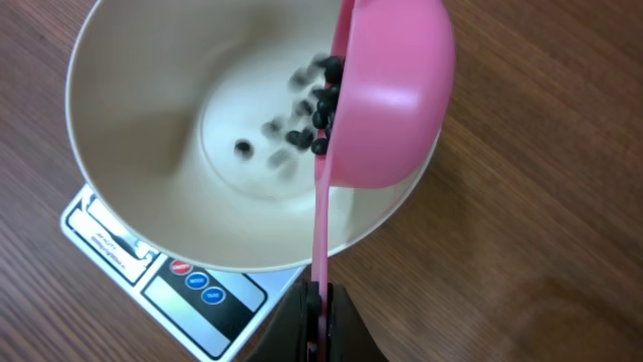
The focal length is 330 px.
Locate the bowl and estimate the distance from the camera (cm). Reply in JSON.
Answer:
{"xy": [131, 151], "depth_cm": 16.8}

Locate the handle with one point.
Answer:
(319, 236)

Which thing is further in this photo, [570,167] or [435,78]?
[570,167]

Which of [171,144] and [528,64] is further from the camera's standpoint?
[528,64]

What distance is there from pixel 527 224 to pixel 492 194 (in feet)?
0.106

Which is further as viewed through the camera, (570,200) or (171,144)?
(570,200)

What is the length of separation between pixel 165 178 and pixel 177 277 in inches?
2.74

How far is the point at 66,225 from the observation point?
219 mm

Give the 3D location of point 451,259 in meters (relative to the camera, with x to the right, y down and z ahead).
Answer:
(0.095, 0.056, 0.230)

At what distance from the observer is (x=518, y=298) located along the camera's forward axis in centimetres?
22.5

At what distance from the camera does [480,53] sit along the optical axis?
0.839 feet

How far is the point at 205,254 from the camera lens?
13.8 centimetres

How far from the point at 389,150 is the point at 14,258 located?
28.2 cm

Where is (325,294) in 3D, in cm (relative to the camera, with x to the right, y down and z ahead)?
(0.2, 2.9, 8.4)

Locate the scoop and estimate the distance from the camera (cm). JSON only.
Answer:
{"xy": [393, 96], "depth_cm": 9.6}

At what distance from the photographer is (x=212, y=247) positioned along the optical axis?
14.9cm

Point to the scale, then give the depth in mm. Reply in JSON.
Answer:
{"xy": [181, 301], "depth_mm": 210}

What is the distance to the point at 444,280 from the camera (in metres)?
0.228

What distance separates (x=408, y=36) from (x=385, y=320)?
19.0 centimetres

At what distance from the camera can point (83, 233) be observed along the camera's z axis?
21.8cm

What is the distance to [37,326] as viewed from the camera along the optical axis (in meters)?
0.225
